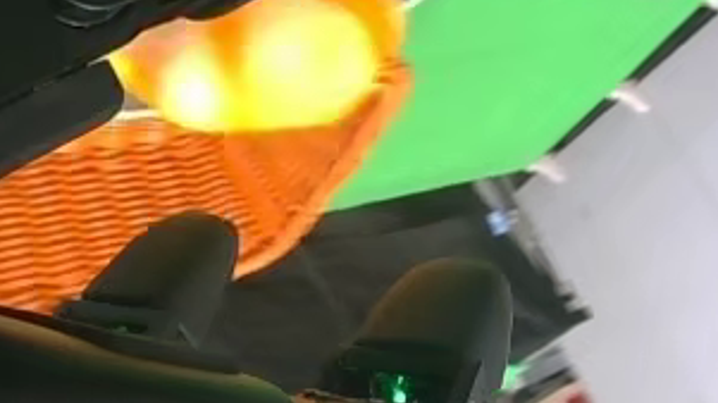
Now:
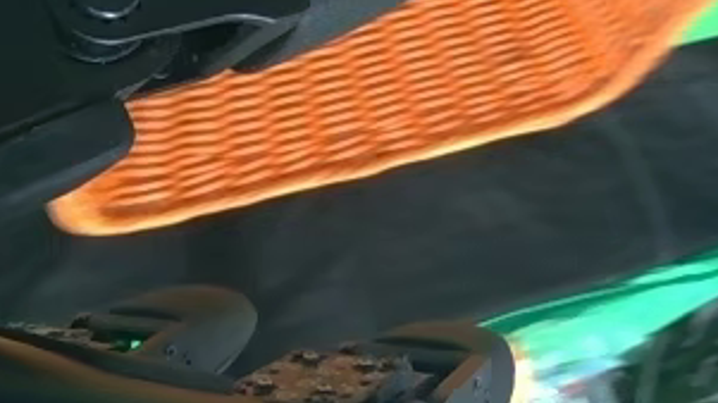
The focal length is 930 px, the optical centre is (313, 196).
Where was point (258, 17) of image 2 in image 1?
on the gripper
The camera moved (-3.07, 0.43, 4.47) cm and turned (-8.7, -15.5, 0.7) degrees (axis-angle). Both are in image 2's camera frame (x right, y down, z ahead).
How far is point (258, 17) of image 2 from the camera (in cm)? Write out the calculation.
Same point in image 1: it moves with the camera, so can't triangulate
Depth ≈ 8.8 cm
